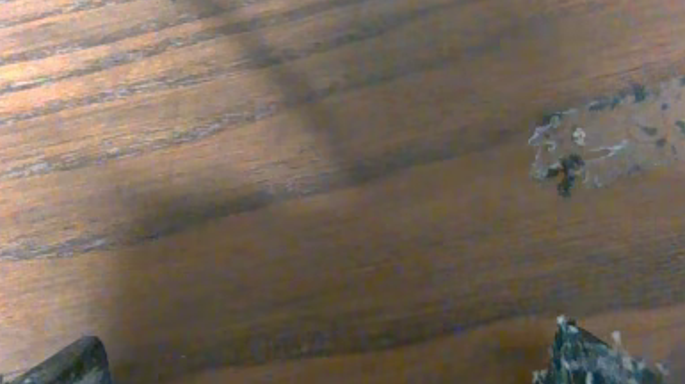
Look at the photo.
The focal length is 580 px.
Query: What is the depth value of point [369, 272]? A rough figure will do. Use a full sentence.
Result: Along the camera's viewing axis, point [369, 272] is 10 cm out.
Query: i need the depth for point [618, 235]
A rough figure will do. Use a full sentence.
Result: The range from the camera to point [618, 235] is 10 cm.
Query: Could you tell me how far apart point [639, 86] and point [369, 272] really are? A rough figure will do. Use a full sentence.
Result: From point [639, 86] to point [369, 272] it is 6 cm.
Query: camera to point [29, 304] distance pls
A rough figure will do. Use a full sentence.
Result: The estimated depth of point [29, 304] from the camera is 10 cm.
